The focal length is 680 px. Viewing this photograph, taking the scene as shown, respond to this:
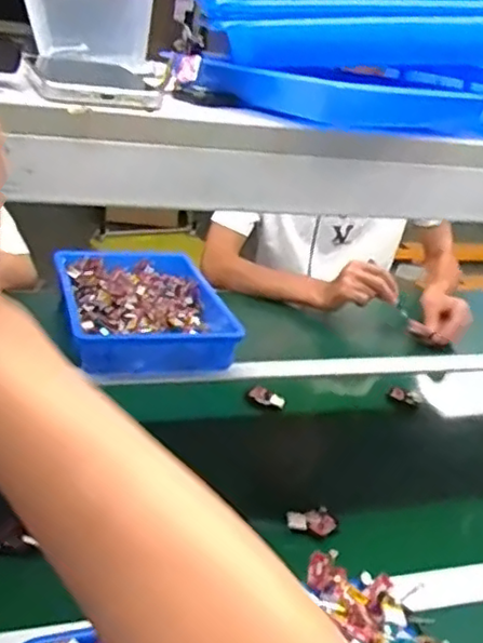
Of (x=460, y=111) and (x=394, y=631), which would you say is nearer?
(x=460, y=111)

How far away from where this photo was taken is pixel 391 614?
1.865 ft

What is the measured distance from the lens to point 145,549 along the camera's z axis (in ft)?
0.73

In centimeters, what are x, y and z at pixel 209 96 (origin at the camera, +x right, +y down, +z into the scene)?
(-2.3, -15.5, 47.4)

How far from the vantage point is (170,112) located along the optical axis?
422 mm

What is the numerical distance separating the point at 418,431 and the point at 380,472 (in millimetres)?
79

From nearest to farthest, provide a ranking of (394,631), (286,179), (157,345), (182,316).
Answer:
(286,179)
(394,631)
(157,345)
(182,316)

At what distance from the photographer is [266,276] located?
1294 millimetres

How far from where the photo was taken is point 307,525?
698mm

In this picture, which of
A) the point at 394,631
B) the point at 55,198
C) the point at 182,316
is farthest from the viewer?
the point at 182,316

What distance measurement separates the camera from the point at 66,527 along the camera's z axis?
0.22 m

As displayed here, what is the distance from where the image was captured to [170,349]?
3.089ft

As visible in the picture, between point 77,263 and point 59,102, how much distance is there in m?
0.80

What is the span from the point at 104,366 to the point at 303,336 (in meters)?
0.41

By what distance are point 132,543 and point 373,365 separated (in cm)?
85.4

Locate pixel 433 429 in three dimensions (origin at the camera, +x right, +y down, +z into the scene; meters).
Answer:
(0.272, 0.154, 0.971)

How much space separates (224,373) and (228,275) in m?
0.37

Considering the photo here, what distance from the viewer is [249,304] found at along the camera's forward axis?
4.245ft

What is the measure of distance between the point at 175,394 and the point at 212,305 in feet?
0.71

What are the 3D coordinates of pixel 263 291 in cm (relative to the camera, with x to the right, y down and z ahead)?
(4.0, -5.6, 128.5)

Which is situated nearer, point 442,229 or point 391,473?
point 391,473

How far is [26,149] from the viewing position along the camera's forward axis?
37.5cm

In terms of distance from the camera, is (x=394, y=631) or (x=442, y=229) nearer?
(x=394, y=631)
